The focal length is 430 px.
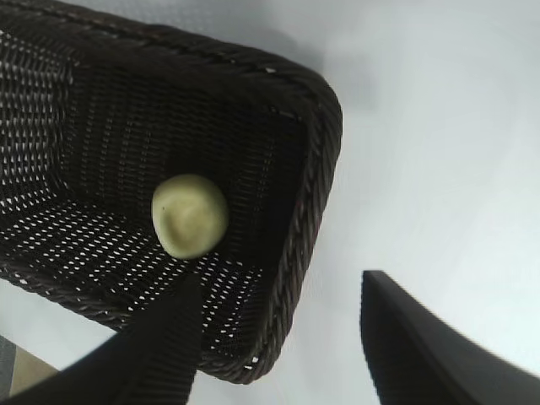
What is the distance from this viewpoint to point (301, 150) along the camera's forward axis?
0.313 meters

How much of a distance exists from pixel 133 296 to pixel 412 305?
0.789 feet

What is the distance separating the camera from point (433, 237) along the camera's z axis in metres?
0.295

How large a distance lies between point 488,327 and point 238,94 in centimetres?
23.3

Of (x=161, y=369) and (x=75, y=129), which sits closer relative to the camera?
(x=161, y=369)

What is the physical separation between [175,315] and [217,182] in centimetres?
24.5

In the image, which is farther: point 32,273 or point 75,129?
point 75,129

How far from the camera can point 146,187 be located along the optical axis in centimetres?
35.7

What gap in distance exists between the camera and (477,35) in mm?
277

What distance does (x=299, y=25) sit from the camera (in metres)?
0.308

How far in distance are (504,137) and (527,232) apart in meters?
0.063

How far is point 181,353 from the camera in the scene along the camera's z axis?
0.099 metres

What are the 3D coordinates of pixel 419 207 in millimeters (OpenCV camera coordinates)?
(100, 10, 296)

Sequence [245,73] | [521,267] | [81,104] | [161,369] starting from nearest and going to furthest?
[161,369] → [245,73] → [521,267] → [81,104]

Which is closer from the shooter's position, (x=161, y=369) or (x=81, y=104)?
(x=161, y=369)

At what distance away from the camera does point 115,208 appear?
0.371 metres

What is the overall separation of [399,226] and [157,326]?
0.787 ft

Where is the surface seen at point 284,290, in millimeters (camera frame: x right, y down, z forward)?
(6, 53, 233)

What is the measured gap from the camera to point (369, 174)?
0.303 m

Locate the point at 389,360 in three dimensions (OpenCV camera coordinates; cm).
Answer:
(2.6, 3.8, 9.7)

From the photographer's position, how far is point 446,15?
0.281m

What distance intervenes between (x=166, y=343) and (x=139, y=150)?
28.7cm

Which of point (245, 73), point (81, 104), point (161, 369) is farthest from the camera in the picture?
point (81, 104)
